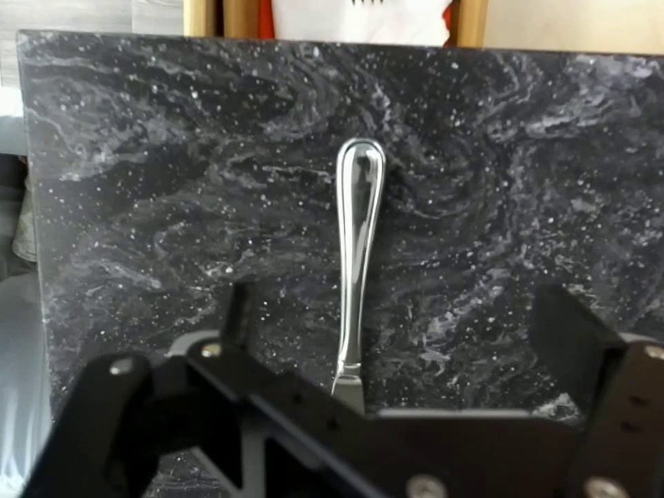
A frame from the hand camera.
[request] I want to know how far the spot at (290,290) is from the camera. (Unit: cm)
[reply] The spot at (290,290) has a depth from the camera of 24 centimeters.
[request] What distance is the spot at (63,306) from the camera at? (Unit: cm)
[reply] The estimated depth of the spot at (63,306) from the camera is 25 centimeters.
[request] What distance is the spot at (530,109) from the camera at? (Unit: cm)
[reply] The spot at (530,109) lies at roughly 22 centimeters from the camera.
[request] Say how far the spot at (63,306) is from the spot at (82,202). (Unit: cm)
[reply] The Euclidean distance from the spot at (63,306) to the spot at (82,202) measures 6 centimeters.
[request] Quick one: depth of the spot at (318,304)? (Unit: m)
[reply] The distance between the lens and the spot at (318,304) is 0.24 meters.
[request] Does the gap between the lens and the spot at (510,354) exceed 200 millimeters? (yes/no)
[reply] Yes
